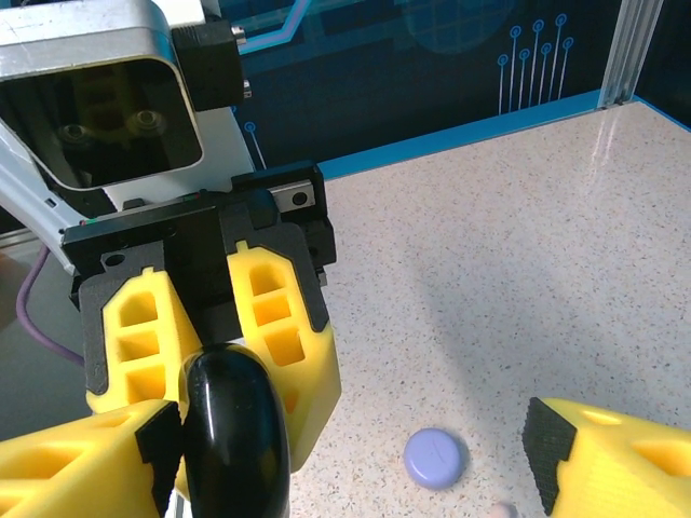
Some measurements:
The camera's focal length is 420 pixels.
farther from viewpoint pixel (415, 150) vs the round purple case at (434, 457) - pixel (415, 150)
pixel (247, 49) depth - 614 millimetres
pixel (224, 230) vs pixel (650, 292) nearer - pixel (224, 230)
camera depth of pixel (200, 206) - 148 millimetres
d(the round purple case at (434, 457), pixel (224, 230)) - 298 millimetres
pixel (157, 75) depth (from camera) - 98 millimetres
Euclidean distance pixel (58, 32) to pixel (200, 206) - 64 millimetres
